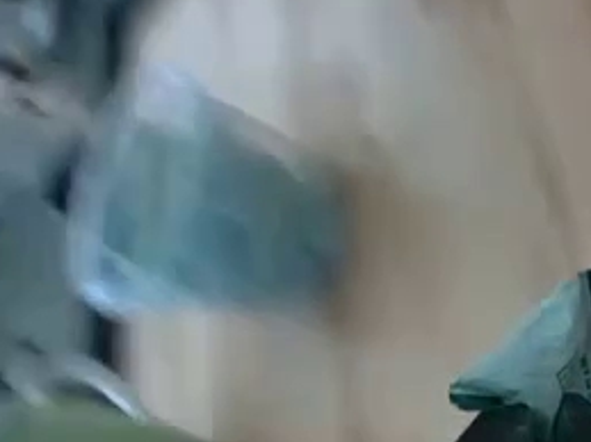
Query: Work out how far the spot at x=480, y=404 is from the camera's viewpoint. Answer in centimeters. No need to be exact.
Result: 10
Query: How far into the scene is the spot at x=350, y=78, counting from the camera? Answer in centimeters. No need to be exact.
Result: 37
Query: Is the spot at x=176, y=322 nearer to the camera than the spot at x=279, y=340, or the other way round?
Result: spot at x=279, y=340
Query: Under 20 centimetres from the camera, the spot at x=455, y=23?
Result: No
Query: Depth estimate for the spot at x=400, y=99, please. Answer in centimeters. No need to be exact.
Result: 33
